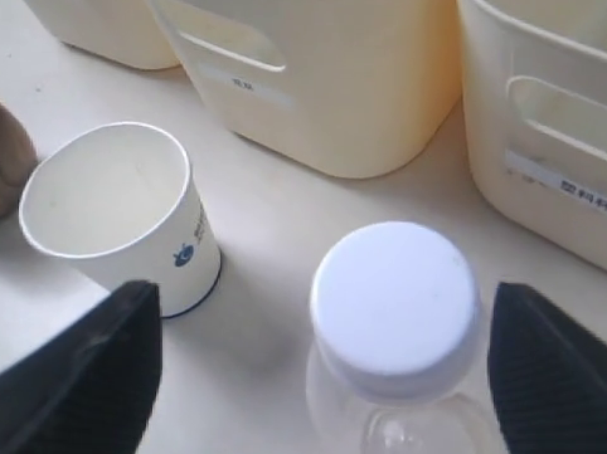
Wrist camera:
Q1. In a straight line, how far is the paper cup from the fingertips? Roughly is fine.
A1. 23cm

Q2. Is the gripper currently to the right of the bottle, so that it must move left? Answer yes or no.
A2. No

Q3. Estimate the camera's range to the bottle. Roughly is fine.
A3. 14cm

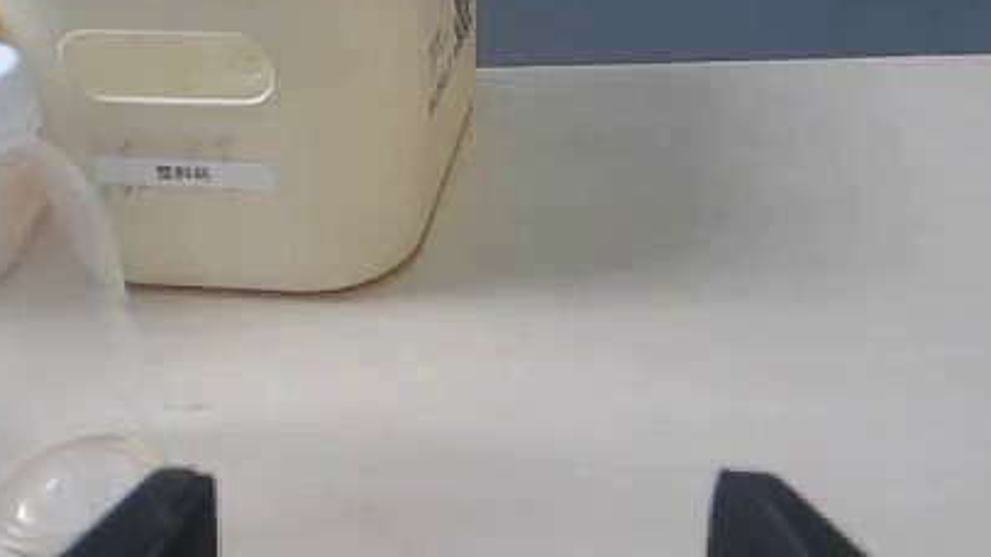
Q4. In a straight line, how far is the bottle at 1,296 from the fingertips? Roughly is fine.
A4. 25cm

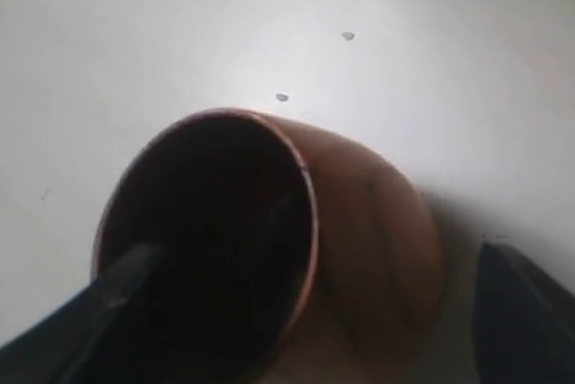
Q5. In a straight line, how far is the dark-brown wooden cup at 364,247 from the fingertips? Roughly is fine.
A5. 2cm

